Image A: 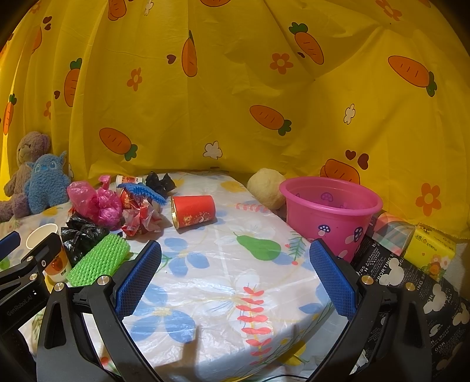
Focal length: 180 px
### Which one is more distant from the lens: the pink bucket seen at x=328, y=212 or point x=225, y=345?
the pink bucket seen at x=328, y=212

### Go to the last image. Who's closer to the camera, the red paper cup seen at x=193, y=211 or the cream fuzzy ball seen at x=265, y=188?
the red paper cup

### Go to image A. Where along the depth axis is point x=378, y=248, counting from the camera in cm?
approx. 35.3 cm

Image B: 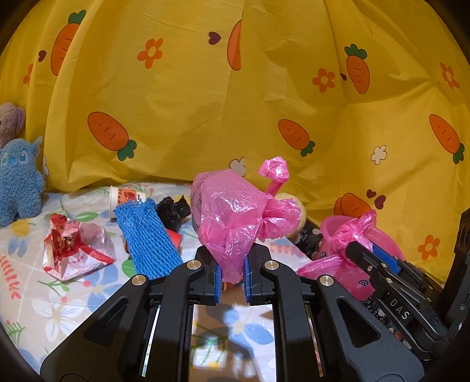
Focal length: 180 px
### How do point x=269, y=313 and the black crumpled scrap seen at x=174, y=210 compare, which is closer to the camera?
point x=269, y=313

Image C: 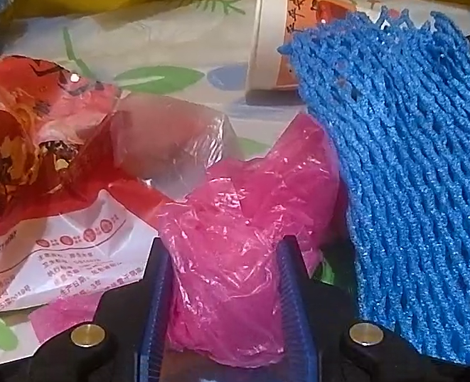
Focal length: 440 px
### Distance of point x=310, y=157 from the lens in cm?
approx. 13.3 cm

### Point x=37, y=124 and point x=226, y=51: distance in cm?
approx. 16.2 cm

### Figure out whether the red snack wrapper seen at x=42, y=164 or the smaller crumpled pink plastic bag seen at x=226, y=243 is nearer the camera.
the smaller crumpled pink plastic bag

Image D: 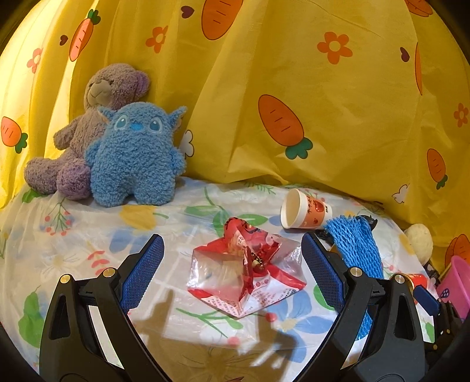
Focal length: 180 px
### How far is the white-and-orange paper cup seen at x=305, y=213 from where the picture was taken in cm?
approx. 27.7 cm

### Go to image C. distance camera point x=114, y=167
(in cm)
approx. 18.4 cm

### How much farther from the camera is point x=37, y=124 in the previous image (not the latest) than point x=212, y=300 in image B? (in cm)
11.3 cm

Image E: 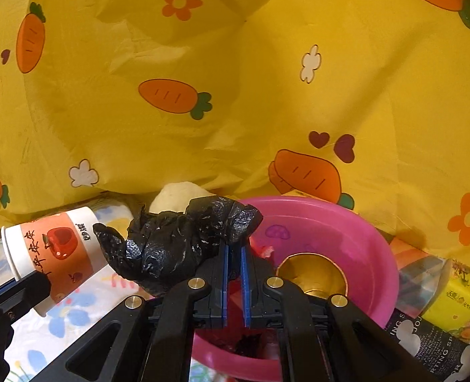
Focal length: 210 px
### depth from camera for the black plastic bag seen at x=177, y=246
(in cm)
approx. 9.9 cm

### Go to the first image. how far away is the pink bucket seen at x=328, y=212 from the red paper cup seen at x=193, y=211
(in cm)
approx. 24.6 cm

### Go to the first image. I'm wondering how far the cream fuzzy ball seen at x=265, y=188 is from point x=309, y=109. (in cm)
approx. 36.5 cm

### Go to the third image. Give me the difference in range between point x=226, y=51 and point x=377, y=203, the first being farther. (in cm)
approx. 17.3 cm

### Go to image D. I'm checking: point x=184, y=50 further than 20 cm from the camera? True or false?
true

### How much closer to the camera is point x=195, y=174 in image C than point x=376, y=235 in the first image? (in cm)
17.8 cm

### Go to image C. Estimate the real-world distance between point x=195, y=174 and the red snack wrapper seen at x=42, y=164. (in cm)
approx. 6.6 cm

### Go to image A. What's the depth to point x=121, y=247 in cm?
approx. 24.4 cm

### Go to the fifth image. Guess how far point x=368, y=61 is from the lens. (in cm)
approx. 20.6 cm

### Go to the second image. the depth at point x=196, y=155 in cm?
approx. 42.5 cm

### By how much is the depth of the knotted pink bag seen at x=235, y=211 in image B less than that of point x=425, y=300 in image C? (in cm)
2.7 cm

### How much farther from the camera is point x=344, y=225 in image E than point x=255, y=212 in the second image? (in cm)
13.5 cm

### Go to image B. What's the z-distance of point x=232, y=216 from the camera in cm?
approx. 9.0 cm

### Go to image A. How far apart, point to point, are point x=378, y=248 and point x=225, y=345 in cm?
approx. 44.9 cm

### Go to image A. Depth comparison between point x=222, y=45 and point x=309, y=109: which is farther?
point x=309, y=109

